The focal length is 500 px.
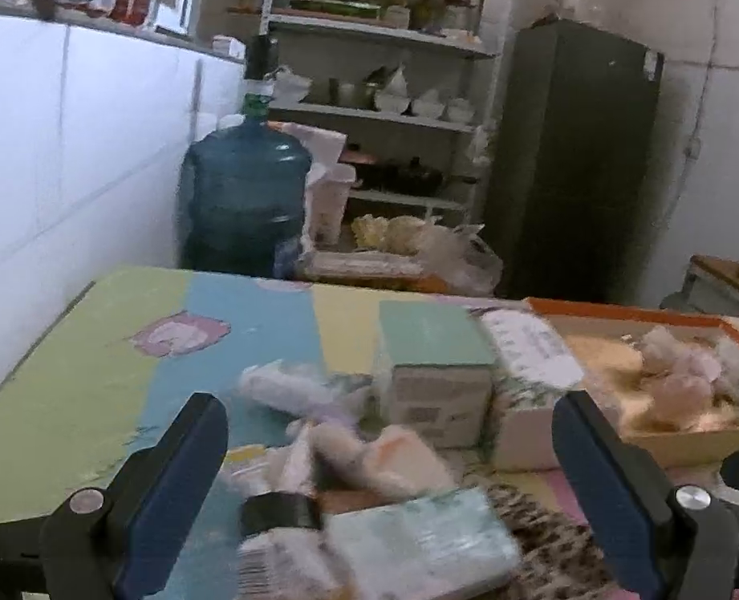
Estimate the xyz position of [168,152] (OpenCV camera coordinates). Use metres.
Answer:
(-0.358, -0.254, 0.791)

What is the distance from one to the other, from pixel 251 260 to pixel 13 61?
770 mm

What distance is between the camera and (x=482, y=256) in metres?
1.166

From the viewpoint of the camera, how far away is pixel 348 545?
0.184 m

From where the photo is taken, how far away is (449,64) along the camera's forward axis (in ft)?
6.837

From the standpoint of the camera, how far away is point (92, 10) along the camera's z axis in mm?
355

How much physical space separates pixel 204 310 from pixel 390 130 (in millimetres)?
1904

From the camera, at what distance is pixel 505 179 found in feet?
6.991

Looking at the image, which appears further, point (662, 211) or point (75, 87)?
point (662, 211)

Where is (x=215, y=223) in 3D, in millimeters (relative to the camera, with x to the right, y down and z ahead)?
(-324, -157, 992)

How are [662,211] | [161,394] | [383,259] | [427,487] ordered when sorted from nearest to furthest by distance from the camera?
[427,487]
[161,394]
[383,259]
[662,211]

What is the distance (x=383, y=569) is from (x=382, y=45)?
87.94 inches

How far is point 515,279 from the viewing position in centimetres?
207.8

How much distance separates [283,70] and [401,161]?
69.2 centimetres

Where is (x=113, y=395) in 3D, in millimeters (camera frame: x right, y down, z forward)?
(-178, 69, 306)

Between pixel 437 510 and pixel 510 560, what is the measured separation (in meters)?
0.041

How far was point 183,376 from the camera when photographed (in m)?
0.343

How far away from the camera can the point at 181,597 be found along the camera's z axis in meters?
0.184

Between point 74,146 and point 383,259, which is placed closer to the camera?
point 74,146

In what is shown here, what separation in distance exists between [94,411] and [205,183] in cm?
75.5

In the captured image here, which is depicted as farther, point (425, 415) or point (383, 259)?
point (383, 259)

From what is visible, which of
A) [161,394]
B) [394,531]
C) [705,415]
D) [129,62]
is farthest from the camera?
[129,62]

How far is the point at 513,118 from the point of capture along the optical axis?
2094 millimetres
